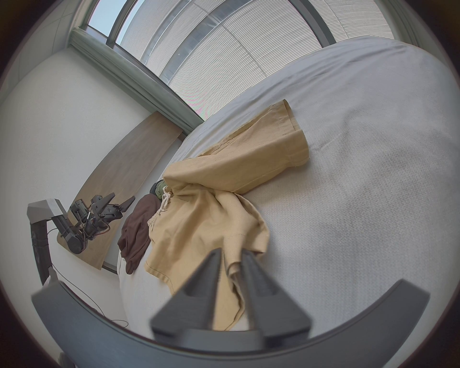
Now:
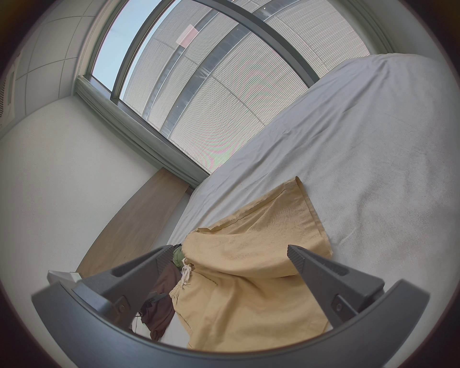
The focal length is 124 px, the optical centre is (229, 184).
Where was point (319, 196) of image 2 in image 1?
[305, 115]
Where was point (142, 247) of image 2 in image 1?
[130, 188]
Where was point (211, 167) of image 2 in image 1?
[207, 114]
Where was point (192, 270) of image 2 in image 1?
[171, 196]
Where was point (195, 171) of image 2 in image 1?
[190, 117]
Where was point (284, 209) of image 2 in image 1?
[267, 126]
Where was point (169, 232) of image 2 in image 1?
[158, 175]
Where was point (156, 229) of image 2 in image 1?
[146, 172]
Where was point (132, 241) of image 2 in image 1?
[121, 182]
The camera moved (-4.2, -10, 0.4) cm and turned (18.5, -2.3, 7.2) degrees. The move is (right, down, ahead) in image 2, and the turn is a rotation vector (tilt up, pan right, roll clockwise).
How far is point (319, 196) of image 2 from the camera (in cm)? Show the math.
Same point in image 1: (305, 115)
Lens distortion: too large to triangulate
Depth ≈ 20.6 cm
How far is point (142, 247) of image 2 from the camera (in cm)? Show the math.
Same point in image 1: (130, 188)
Lens distortion: too large to triangulate
Depth ≈ 77.7 cm
